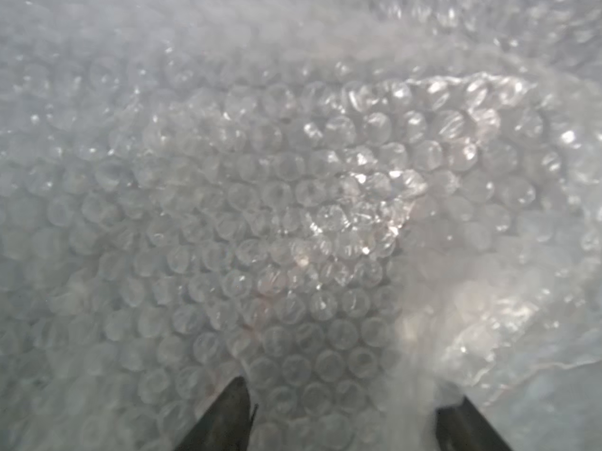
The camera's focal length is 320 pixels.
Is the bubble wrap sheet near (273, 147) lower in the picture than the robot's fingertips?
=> No
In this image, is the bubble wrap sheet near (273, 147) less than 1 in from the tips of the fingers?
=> No
